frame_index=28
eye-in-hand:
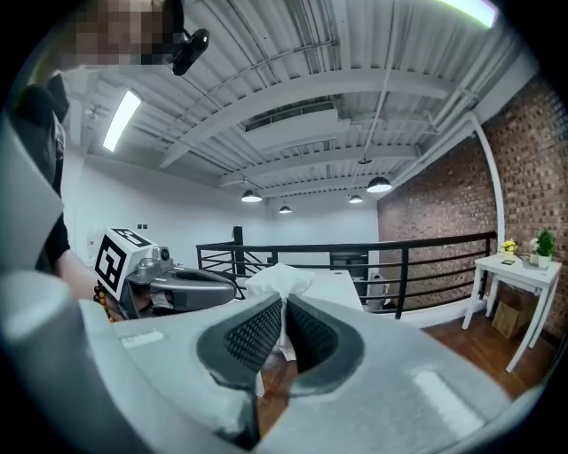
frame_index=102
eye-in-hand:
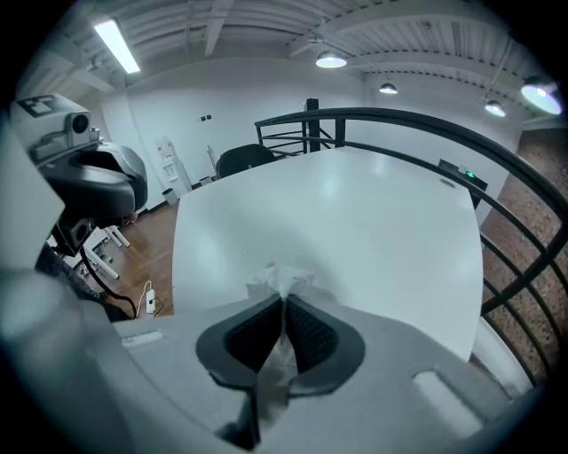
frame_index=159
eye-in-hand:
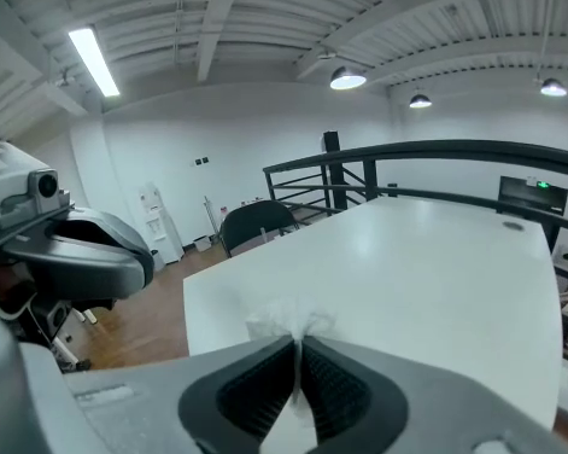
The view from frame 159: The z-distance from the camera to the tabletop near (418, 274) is 0.8 ft.
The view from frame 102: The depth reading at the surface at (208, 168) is 8.2 ft.
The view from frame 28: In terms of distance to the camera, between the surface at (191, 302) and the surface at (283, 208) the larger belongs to the surface at (283, 208).
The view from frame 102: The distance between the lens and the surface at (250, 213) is 0.8 ft.
